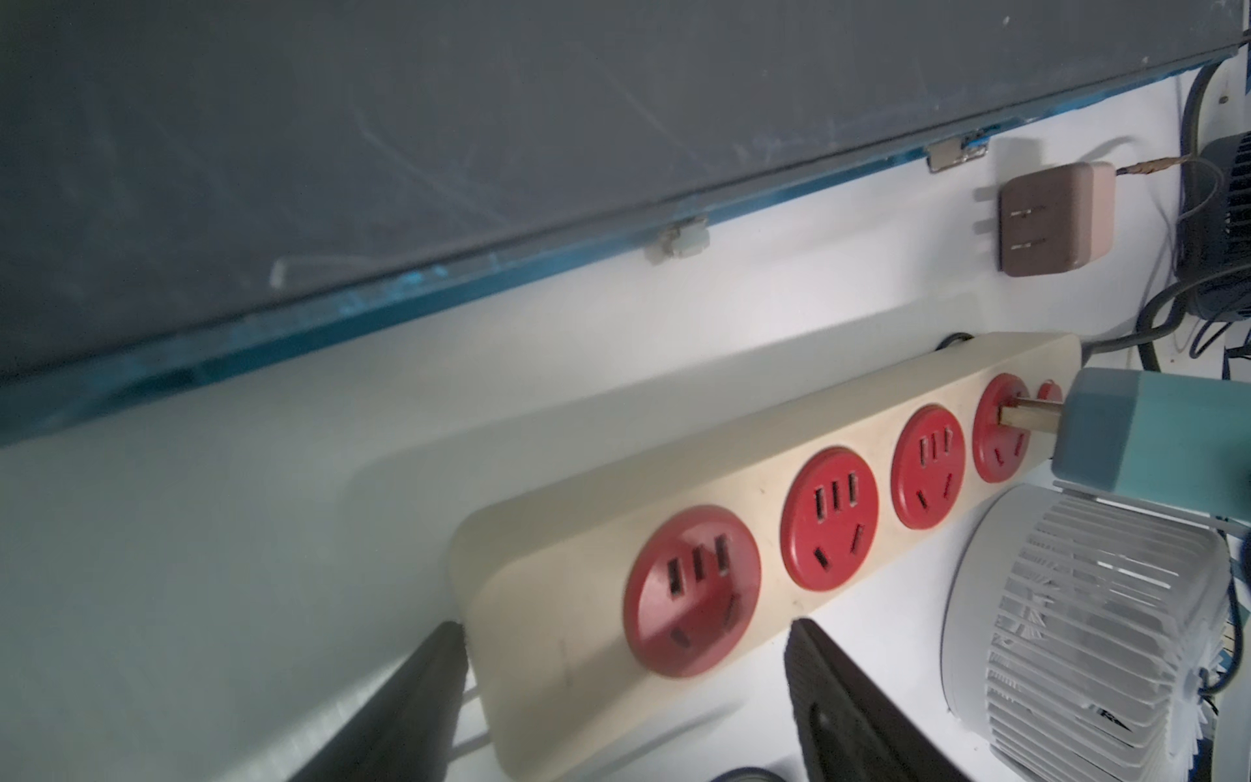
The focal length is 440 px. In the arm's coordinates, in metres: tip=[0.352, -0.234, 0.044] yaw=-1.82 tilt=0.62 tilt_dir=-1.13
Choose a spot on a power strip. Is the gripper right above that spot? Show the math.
Power strip: pixel (545, 552)
Where the gripper would land: (624, 636)
Error right in the image ≈ -0.017 m
Error up in the image ≈ 0.022 m
Image right, in the arm's axes = (cos(yaw), sin(yaw)) = (cos(-1.82), sin(-1.82)) = (-0.247, -0.969)
Image up, in the arm's axes = (-sin(yaw), cos(yaw)) = (0.969, -0.247)
Move = error right * image right + error up * image up = -0.017 * (-0.247, -0.969) + 0.022 * (0.969, -0.247) = (0.026, 0.011) m
New position = tip + move = (0.352, -0.234) + (0.026, 0.011) = (0.378, -0.223) m
Length of the move = sqrt(0.026^2 + 0.011^2) = 0.028 m
Lined up (within 0.02 m)? 0.028 >= 0.02, so no
